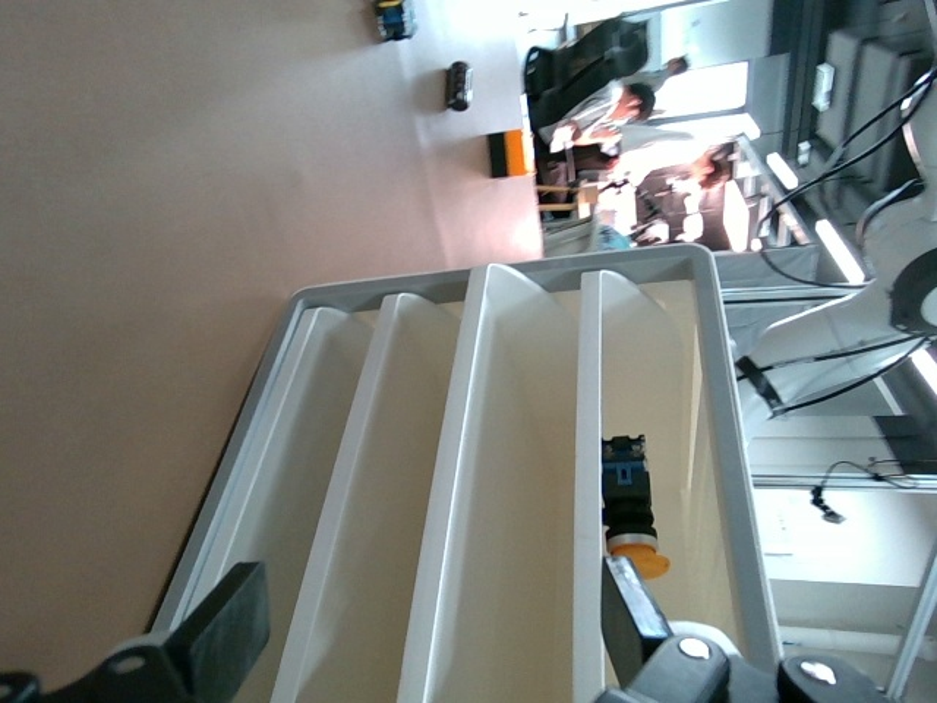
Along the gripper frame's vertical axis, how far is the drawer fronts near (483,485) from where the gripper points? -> The gripper should go 0.9 inches down.
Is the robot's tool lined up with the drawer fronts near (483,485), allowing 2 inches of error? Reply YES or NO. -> YES.
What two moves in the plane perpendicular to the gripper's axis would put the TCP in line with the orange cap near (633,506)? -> It's 4.0 inches right and 1.4 inches down in the gripper's frame.
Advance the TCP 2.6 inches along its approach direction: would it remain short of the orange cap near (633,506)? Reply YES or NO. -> YES.
